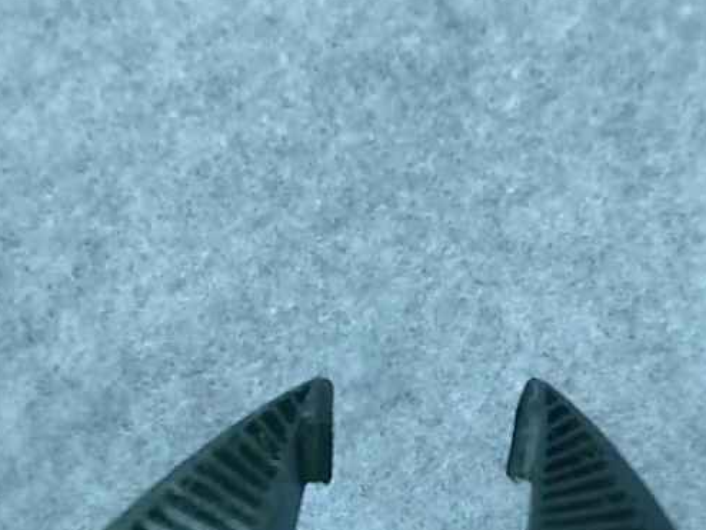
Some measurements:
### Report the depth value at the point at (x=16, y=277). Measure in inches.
6.8 inches

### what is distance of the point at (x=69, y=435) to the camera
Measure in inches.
6.9 inches

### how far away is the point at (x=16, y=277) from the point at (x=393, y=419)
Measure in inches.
4.2 inches

